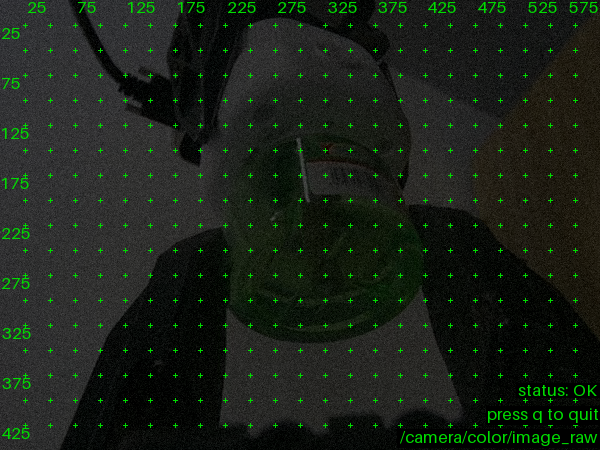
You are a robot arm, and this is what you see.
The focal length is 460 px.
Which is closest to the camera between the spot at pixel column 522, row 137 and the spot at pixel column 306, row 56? The spot at pixel column 306, row 56
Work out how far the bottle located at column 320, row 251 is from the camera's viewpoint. 9.4 cm
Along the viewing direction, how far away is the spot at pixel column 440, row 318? 8.9 cm
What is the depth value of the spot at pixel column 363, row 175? 9.6 cm
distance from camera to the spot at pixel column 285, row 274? 9.5 cm
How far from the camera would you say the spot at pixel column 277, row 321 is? 10.0 cm
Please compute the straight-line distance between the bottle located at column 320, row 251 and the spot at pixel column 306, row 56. 5.0 cm
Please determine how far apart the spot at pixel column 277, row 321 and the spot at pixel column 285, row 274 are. 1.2 cm
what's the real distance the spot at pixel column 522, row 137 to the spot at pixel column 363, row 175 47.6 cm
